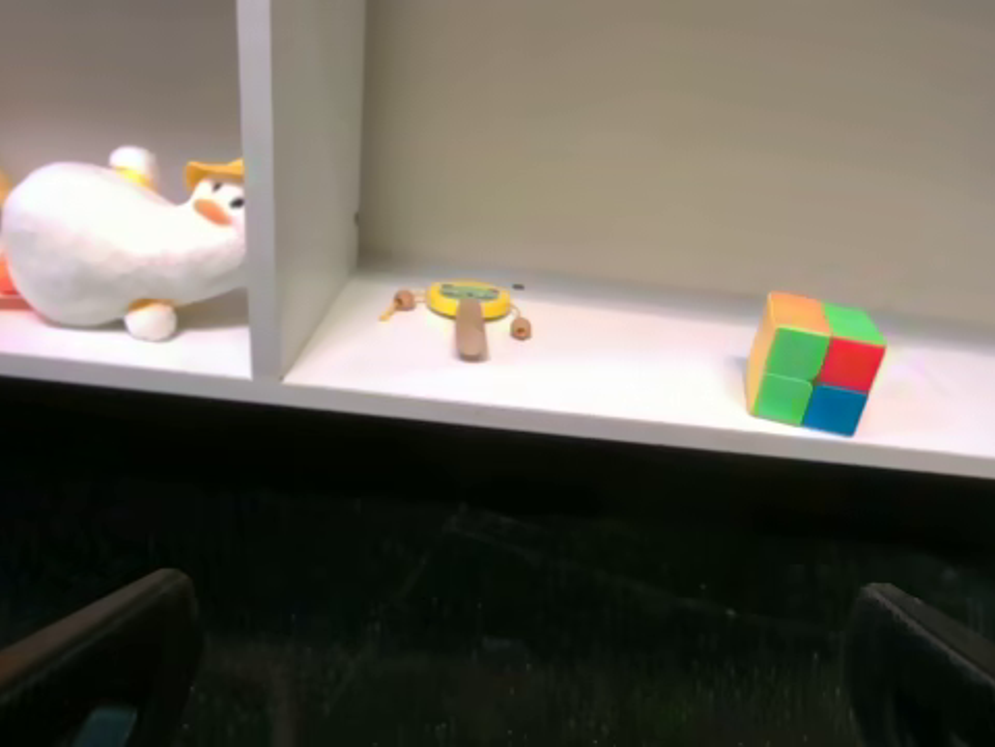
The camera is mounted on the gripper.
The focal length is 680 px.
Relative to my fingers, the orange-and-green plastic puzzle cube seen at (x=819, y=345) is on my right.
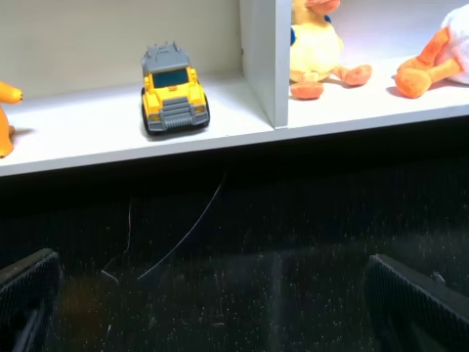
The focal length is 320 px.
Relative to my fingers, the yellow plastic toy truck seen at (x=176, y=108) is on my left.
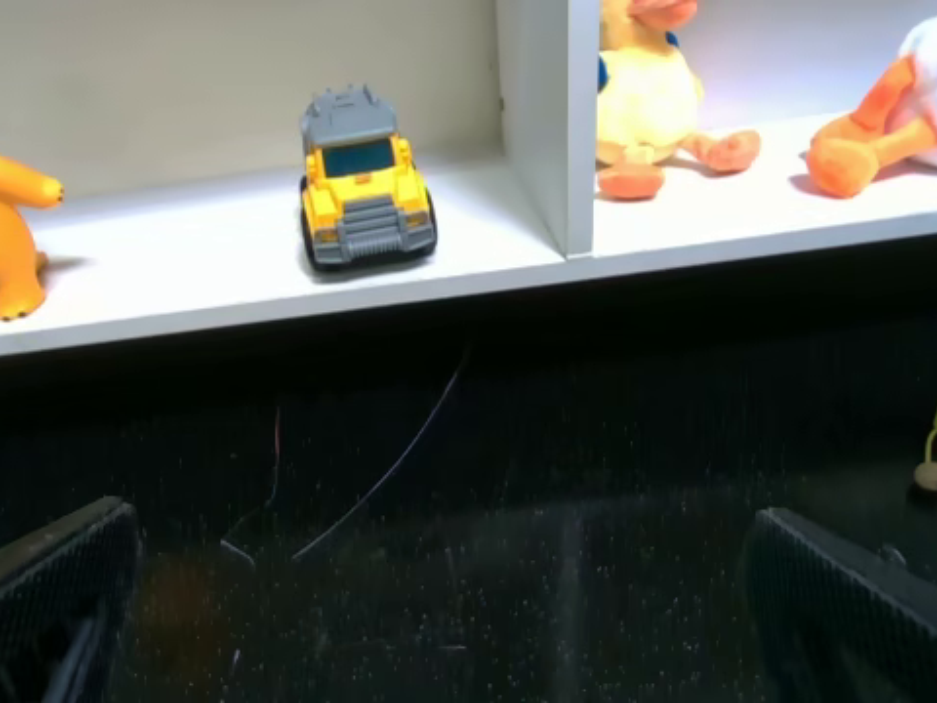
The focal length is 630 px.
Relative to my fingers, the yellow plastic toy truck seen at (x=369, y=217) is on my left.
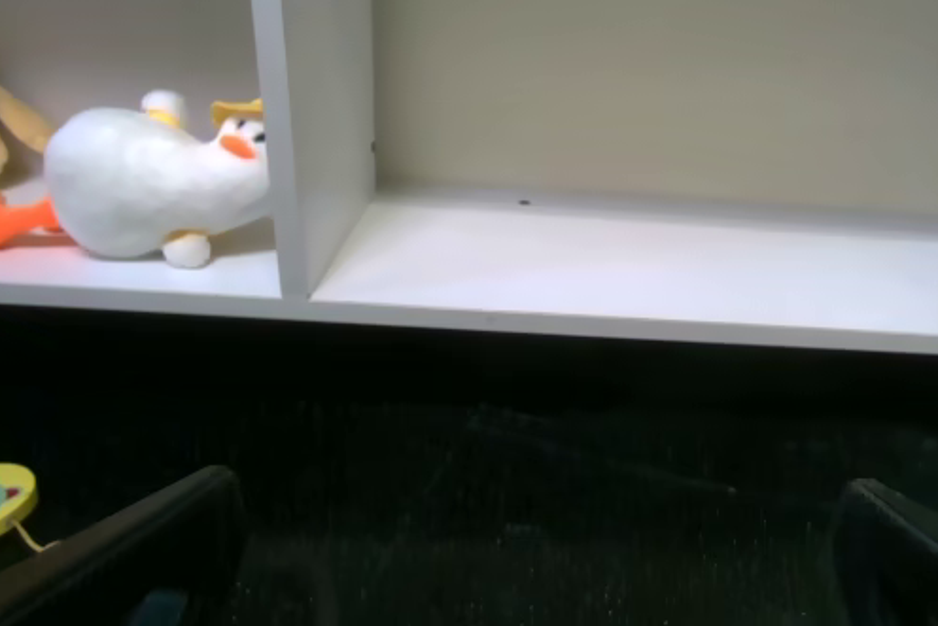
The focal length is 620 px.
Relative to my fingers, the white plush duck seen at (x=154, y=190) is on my left.
